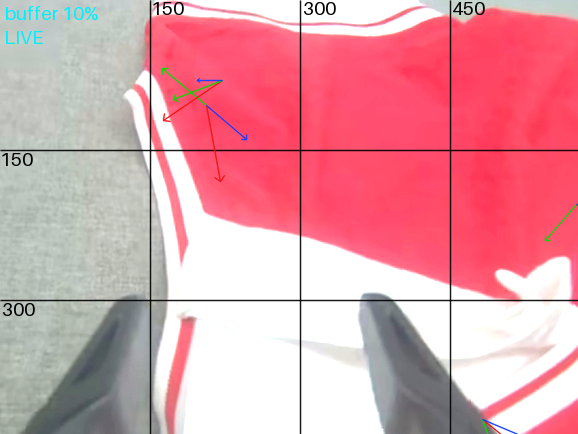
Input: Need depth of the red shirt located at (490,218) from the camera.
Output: About 21.9 cm.
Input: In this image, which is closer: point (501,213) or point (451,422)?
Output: Point (451,422).
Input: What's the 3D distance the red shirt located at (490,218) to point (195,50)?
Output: About 14.4 cm.
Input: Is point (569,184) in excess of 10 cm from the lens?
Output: Yes.
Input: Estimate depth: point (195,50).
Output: About 23.6 cm.
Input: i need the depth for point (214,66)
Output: About 23.1 cm.
